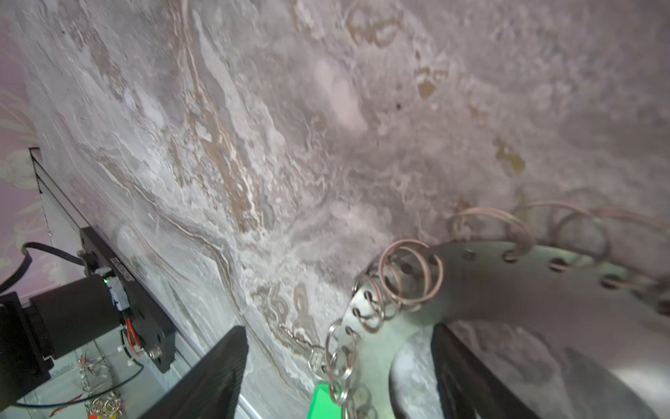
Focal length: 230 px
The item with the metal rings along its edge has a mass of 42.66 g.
**Question:** Which is farther out, the point at x=324, y=399 or the point at x=575, y=88?
**Answer:** the point at x=324, y=399

**Question:** The point at x=200, y=96 — depth?
**Answer:** 13.8 cm

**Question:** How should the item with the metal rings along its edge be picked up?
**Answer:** It should be gripped gently by its flat edge, taking care not to pull or bend the thin rings.

**Question:** I'd like to know the distance between the point at x=324, y=399 and the point at x=200, y=96.
**Answer:** 17.2 cm

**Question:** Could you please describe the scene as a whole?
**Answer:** A marbled surface in grey, white and brown fills most of the view, and a flat, pale item with metal rings along its edge lies on it at the lower right. Two dark, blurred gripper fingertips reach in from the bottom, close to a bright green patch. At the left are black equipment with cables and a pink patterned area.

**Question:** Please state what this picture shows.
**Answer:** The picture shows a close view of a marbled grey and brown surface with a flat, pale item edged with thin metal rings, and dark gripper fingertips at the bottom.

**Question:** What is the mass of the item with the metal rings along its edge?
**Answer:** Its mass is 42.66 g.

